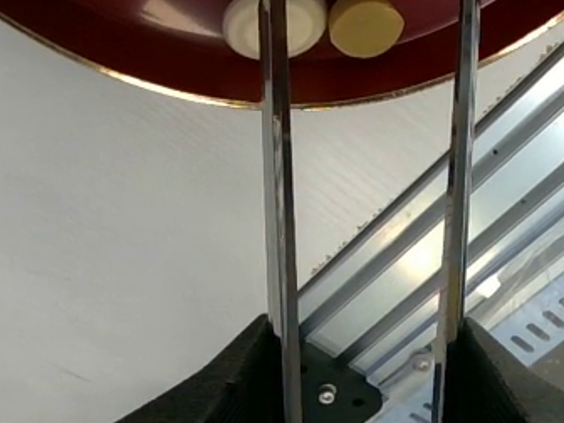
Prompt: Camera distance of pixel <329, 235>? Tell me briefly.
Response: Depth: 306 millimetres.

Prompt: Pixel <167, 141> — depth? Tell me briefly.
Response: 283 millimetres from the camera.

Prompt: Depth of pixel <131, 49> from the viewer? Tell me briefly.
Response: Estimated at 246 millimetres.

